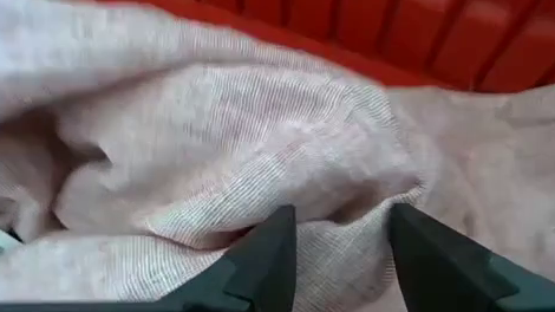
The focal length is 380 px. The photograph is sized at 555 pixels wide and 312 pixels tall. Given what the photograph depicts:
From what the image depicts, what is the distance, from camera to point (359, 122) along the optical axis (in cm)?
11.4

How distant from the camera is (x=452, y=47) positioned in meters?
0.203

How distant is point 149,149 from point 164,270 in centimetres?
3.9

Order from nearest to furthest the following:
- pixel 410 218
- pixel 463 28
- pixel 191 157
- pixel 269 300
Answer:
1. pixel 269 300
2. pixel 410 218
3. pixel 191 157
4. pixel 463 28

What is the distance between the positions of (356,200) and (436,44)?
133 mm

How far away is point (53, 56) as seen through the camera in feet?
0.414

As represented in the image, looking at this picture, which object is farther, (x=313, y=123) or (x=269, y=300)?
(x=313, y=123)

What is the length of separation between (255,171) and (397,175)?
42mm

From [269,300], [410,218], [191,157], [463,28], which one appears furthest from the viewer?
[463,28]

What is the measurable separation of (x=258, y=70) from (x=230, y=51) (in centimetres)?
1.6

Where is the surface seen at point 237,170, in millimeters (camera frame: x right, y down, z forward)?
(-11, 4, 110)

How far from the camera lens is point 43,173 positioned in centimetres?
16.1

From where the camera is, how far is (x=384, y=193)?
11.4 centimetres

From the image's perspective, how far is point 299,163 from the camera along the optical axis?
0.107 meters

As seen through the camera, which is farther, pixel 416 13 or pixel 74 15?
pixel 416 13

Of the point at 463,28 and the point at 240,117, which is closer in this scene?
the point at 240,117

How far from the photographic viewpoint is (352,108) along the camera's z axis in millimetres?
115

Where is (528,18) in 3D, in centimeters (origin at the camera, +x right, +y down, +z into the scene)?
(11.7, -6.4, 17.1)

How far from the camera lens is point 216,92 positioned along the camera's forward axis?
0.117 meters

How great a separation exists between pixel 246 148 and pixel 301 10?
14.3cm

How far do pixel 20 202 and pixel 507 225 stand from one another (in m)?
0.205

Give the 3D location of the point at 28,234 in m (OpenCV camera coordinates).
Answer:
(-0.098, 0.031, 0.158)

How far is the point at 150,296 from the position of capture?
108 mm
